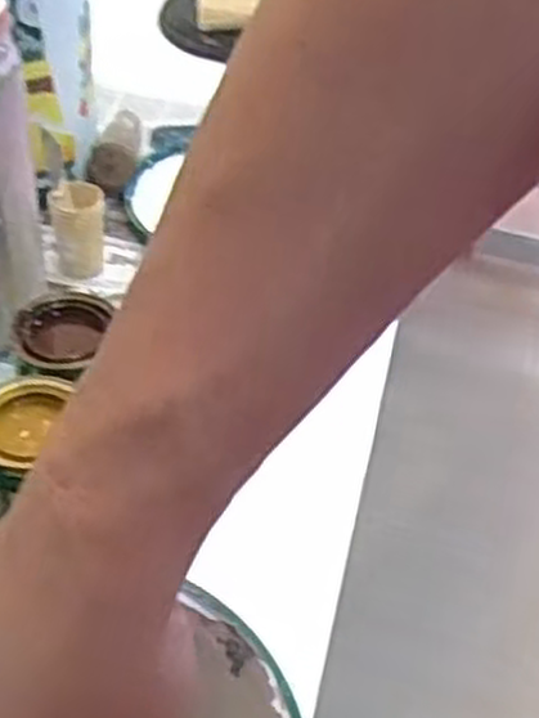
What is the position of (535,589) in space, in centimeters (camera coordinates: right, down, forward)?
(40.9, 35.5, 155.3)

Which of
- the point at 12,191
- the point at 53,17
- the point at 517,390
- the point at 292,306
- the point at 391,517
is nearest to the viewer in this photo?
the point at 292,306

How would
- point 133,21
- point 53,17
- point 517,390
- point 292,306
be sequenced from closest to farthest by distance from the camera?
point 292,306, point 53,17, point 133,21, point 517,390

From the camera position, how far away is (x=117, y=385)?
0.245 meters

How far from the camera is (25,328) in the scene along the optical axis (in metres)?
0.635

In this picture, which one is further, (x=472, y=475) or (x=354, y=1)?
(x=472, y=475)

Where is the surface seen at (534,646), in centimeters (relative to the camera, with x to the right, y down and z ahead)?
(39.0, 42.3, 148.5)

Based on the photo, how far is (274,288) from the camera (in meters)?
0.236

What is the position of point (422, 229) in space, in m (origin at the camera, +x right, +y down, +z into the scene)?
(0.036, -0.031, 0.244)

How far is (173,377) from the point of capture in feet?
0.786

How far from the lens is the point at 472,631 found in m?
1.495

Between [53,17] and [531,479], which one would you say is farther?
[531,479]

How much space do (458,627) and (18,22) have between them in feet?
3.587

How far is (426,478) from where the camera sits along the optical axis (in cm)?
166.6

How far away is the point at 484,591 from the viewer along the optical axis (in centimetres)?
154.2

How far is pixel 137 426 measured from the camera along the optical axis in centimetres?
24.2

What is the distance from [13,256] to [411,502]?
3.486 ft

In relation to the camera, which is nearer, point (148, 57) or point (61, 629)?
point (61, 629)

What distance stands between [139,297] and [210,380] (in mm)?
27

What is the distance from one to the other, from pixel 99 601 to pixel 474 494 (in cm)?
146.2

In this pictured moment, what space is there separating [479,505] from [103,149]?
1.016m

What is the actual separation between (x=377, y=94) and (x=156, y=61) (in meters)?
1.265

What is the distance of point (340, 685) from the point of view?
1397 mm
